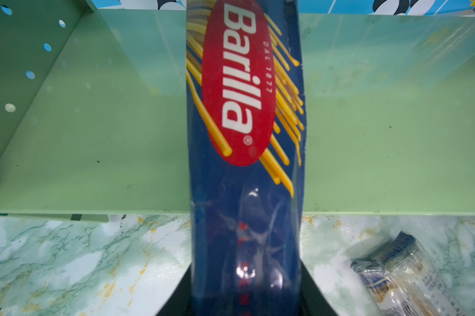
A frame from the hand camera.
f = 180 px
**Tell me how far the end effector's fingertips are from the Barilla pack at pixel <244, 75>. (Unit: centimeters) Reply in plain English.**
Measured from the fingertips, the Barilla pack at pixel <244, 75> is 8.0cm away.

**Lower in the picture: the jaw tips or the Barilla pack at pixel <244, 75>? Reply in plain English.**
In the picture, the jaw tips appear lower than the Barilla pack at pixel <244, 75>.

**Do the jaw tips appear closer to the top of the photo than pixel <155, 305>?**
Yes.

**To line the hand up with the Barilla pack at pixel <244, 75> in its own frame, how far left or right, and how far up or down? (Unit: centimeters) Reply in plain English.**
To line the gripper up with the Barilla pack at pixel <244, 75> in its own frame, it should move 0.1cm to the right and 7.8cm up.

